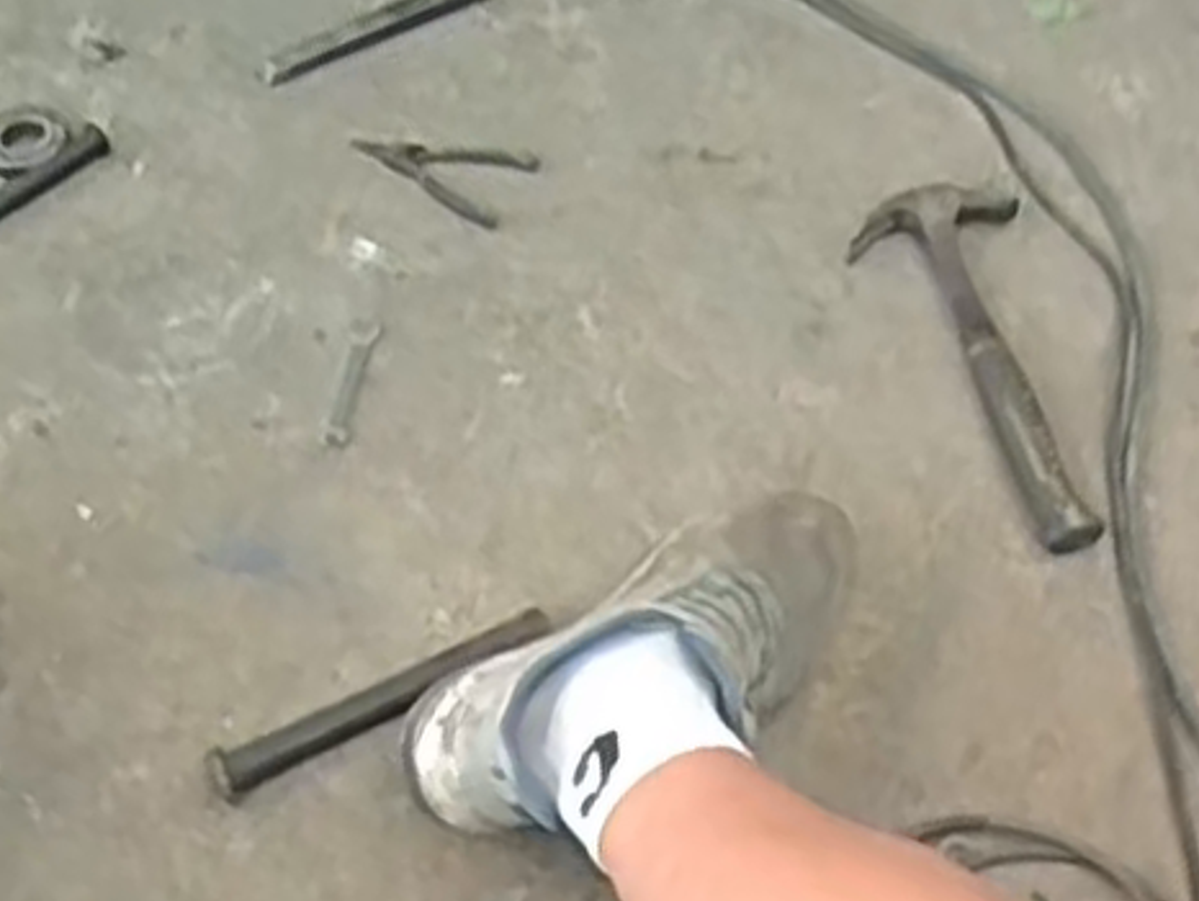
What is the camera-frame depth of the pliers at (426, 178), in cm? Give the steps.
Edges: (353, 146), (540, 162)
Physical span parallel to the image plane ≈ 14.0 cm
Span in the image = sqrt((540 - 353)^2 + (162 - 146)^2) = 188 px
Focal length ≈ 1650 px
Depth = focal length * physical span / span in the image = 1650 * 14.0 / 188 = 122.9 cm
